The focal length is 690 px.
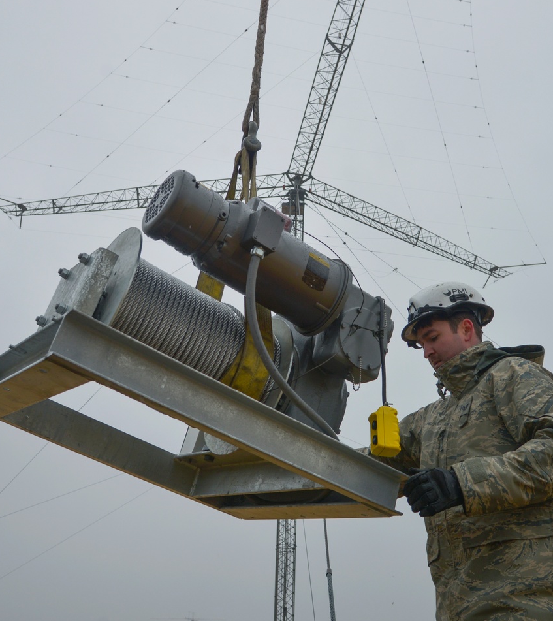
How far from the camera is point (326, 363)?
3369 mm

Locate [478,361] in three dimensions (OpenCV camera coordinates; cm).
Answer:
(91, 23, 312)

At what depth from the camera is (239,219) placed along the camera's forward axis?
3038mm

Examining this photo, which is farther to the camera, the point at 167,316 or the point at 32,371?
the point at 167,316

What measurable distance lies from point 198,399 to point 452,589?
1.27m

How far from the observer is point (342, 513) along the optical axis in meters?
3.29

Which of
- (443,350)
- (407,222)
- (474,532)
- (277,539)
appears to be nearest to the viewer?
(474,532)

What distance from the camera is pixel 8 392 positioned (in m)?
2.45

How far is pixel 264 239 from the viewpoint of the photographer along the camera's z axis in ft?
9.92

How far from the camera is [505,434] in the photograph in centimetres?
285

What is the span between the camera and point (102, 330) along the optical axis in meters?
2.27

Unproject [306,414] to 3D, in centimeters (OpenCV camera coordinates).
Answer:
(12, 43, 287)

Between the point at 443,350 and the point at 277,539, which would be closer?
the point at 443,350

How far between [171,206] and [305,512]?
5.29ft

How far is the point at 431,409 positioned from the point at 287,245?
1077 mm

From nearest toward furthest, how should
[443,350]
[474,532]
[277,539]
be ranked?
[474,532]
[443,350]
[277,539]

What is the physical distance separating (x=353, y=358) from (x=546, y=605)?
134 cm

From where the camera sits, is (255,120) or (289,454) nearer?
(289,454)

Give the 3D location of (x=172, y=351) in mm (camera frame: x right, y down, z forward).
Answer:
(-448, 177, 2977)

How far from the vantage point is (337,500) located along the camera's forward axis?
321 cm

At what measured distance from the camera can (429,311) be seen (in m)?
3.30

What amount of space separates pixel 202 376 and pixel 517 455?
118 centimetres

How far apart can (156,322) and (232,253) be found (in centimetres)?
47
